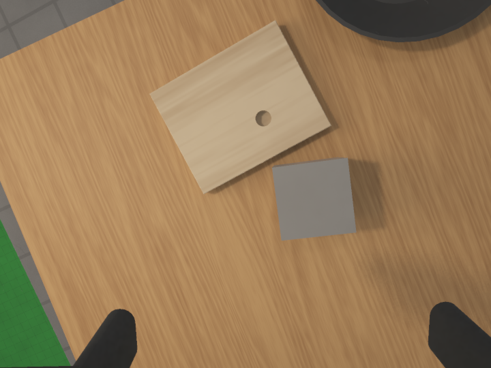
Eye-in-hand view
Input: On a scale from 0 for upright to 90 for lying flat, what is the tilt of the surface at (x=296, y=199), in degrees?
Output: ~90 degrees
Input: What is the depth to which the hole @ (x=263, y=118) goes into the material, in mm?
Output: ~7 mm
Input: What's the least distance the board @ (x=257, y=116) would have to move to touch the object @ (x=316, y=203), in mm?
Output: ~6 mm
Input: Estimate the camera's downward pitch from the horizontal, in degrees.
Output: ~83 degrees
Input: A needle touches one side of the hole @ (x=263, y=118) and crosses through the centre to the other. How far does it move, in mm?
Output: ~11 mm
